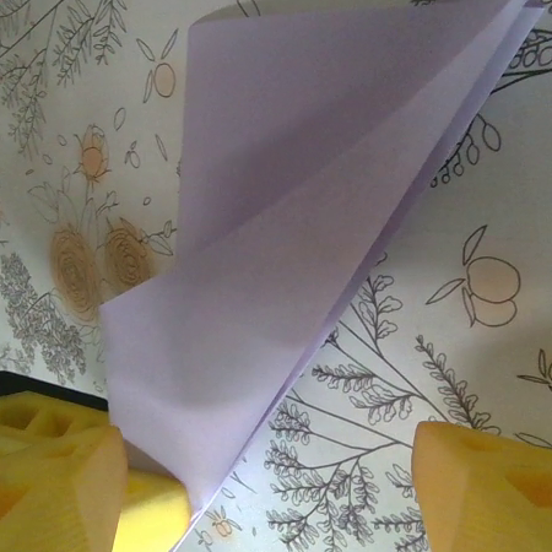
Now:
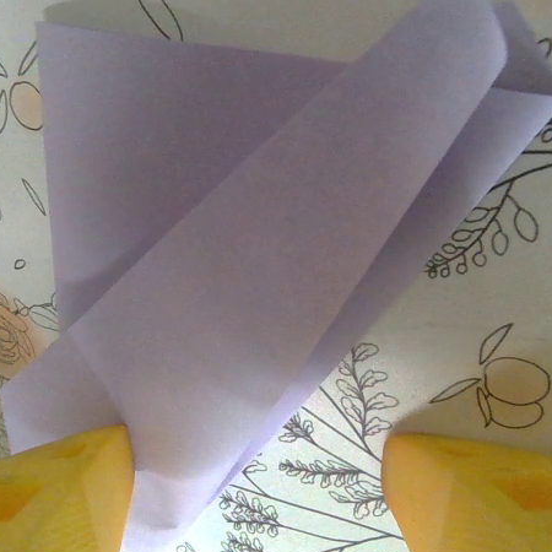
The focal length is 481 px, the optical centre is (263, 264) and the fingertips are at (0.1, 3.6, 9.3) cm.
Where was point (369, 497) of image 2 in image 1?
[381, 401]
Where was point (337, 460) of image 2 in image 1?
[356, 364]
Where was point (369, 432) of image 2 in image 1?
[380, 335]
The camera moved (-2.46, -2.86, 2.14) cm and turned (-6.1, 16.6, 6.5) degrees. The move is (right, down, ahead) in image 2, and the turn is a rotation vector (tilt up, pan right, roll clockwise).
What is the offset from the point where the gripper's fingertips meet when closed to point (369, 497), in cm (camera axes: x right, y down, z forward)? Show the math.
Match in image 1: (381, 401)
Lens distortion: small
Without the rotation = (381, 401) rotated by (6.1, -16.6, -6.5) degrees = (250, 338)
Disparity in y = 338 - 497 = -159 px
Pixels from centre = 338 - 264 = 74 px
Depth = (focal length * move down - pixels from centre * move ahead) / disparity = (481 * (-2.86) - 74 * 2.14) / (-159) = (-1375.66 - 158.36) / (-159) = -1534.02 / (-159) = 9.6 cm
Right of the camera = (x - centre x) * depth / focal length = (369 - 263) * 9.6 / 481 = 2.1 cm
Down from the camera = (y - centre y) * depth / focal length = (497 - 264) * 9.6 / 481 = 4.7 cm
From the fingertips = (right, down, depth) - fingertips = (2.1, 4.7, 9.6) - (0.1, 3.6, 9.3) = (2.0, 1.1, 0.3) cm
Would the fingertips close on that exact spot? maybe
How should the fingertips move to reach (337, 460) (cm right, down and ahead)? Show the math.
Match in image 1: (356, 364)
Lens distortion: small
Without the rotation = (356, 364) rotated by (6.1, -16.6, -6.5) degrees = (223, 307)
Disparity in y = 307 - 460 = -153 px
Pixels from centre = 307 - 264 = 43 px
Depth = (focal length * move down - pixels from centre * move ahead) / disparity = (481 * (-2.86) - 43 * 2.14) / (-153) = (-1375.66 - 92.02) / (-153) = -1467.68 / (-153) = 9.6 cm
Right of the camera = (x - centre x) * depth / focal length = (337 - 263) * 9.6 / 481 = 1.5 cm
Down from the camera = (y - centre y) * depth / focal length = (460 - 264) * 9.6 / 481 = 3.9 cm
From the fingertips = (right, down, depth) - fingertips = (1.5, 3.9, 9.6) - (0.1, 3.6, 9.3) = (1.4, 0.3, 0.3) cm
Would the fingertips close on that exact spot? yes
